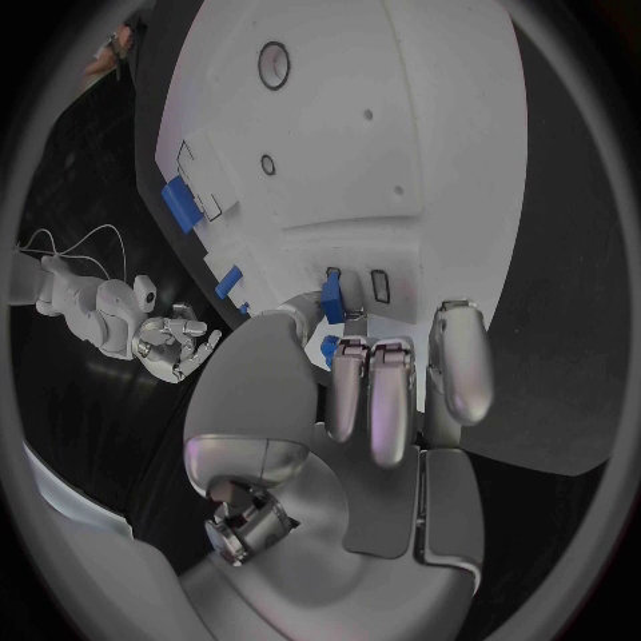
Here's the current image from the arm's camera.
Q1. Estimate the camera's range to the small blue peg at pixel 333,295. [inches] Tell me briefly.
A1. That's 4.7 inches.

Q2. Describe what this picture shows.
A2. A wide-angle view past a robot's metallic fingers shows a white surface with cutouts and blue pieces, with another robot arm off to the left against a dark background.

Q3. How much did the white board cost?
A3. The photo can't tell.

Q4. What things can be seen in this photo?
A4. A metallic robot hand, a second robot arm and hand, a white board with outlined shapes, and several blue pieces.

